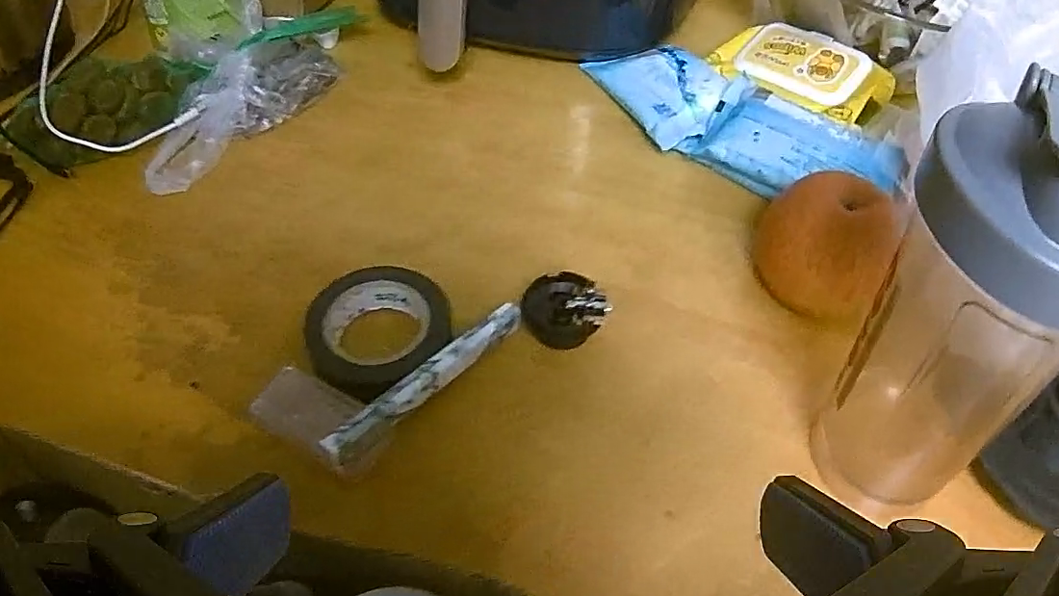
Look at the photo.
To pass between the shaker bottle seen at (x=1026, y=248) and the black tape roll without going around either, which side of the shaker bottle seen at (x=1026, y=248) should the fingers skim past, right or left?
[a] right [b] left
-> [b] left
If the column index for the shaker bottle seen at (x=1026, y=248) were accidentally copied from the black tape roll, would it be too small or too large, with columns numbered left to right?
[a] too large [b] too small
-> [b] too small
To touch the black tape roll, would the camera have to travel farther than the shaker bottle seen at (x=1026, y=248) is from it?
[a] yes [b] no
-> [a] yes
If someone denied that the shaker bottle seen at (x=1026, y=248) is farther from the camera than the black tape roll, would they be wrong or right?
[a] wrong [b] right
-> [b] right
